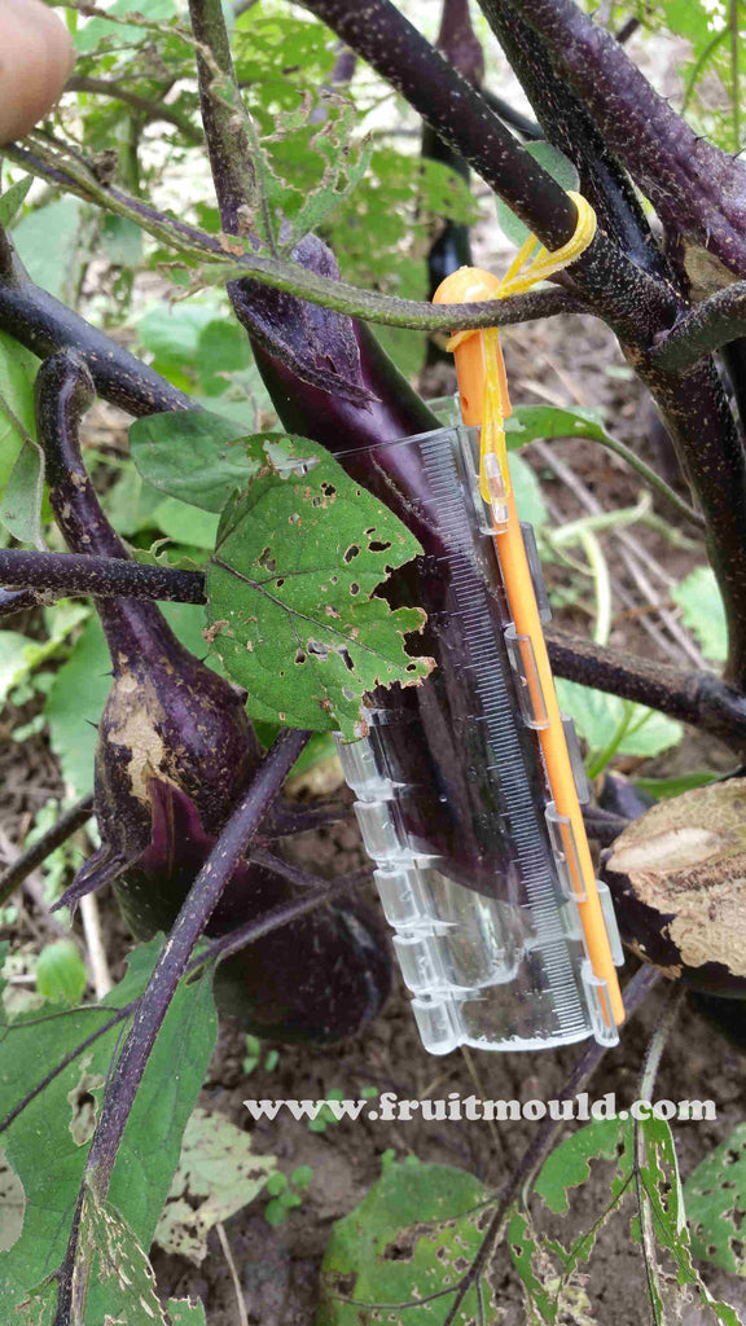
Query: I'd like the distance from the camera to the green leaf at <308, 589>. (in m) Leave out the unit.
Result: 0.422
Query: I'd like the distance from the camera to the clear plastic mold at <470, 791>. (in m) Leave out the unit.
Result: 0.451
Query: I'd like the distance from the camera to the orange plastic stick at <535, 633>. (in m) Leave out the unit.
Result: 0.428
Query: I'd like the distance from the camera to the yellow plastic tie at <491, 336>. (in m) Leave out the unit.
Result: 0.406
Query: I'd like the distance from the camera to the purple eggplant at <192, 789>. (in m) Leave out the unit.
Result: 0.468
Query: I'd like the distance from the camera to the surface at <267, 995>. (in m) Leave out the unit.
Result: 0.554
